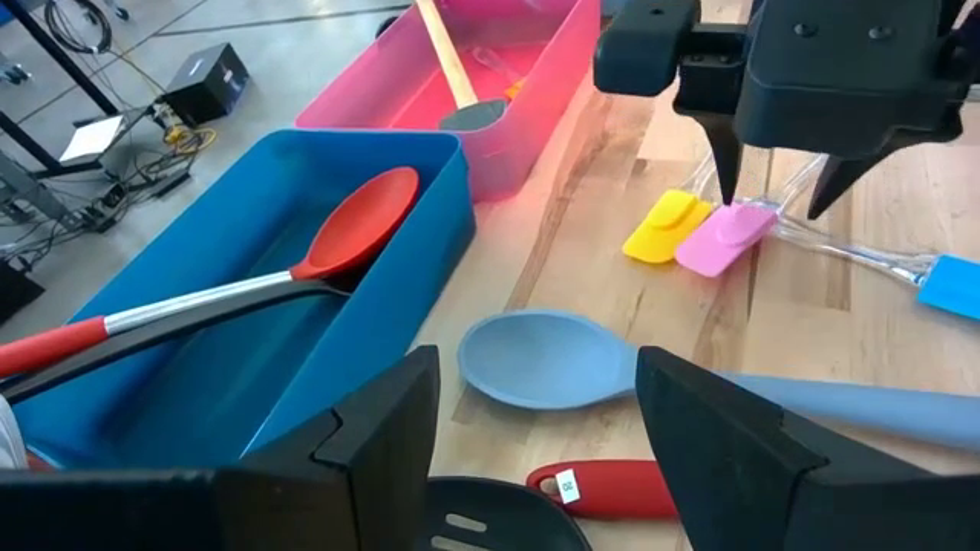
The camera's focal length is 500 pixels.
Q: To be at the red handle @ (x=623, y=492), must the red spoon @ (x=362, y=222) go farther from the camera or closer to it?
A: closer
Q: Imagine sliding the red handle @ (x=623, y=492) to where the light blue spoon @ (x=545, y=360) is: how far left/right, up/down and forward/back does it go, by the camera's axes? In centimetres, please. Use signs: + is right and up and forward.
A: -2.7, 4.5, 5.2
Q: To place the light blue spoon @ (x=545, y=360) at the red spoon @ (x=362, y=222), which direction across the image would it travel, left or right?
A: left
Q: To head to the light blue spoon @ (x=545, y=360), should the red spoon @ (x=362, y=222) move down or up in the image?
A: down
